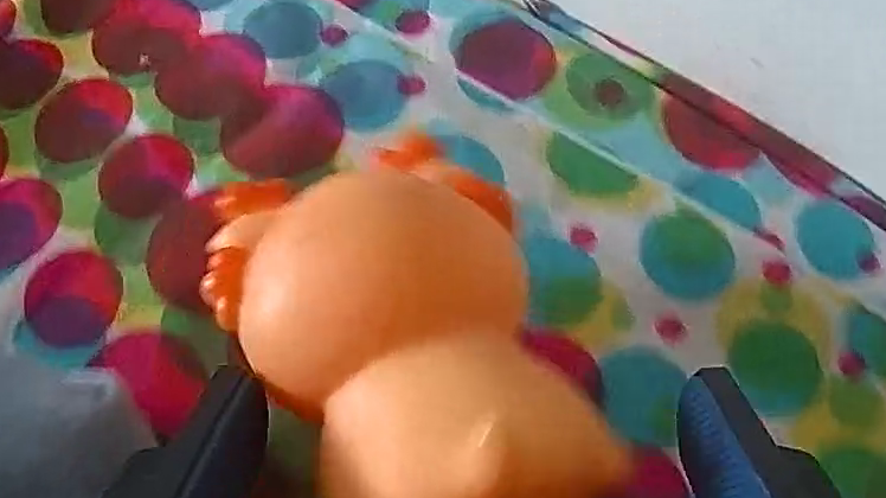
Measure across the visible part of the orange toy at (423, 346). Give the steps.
Real span ≈ 4.3 cm
Endpoints: (291, 409), (526, 298)
Span in pixels = √((526 - 291)² + (409 - 298)²) = 260 px
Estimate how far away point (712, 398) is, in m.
0.102
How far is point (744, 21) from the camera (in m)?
0.177
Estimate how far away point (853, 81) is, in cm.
16.7
